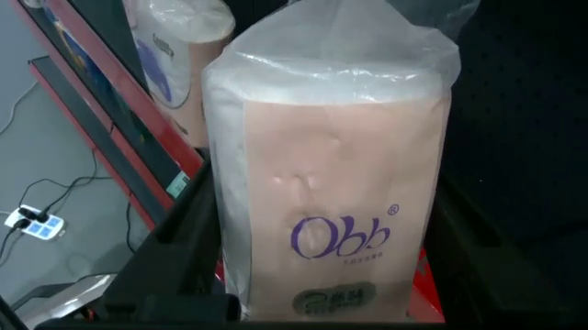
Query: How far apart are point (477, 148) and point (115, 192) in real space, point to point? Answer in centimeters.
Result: 142.4 centimeters
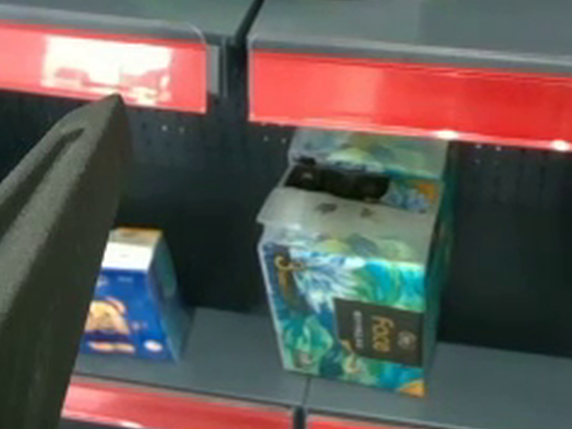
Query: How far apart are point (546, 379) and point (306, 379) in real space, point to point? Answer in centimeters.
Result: 21.9 centimeters
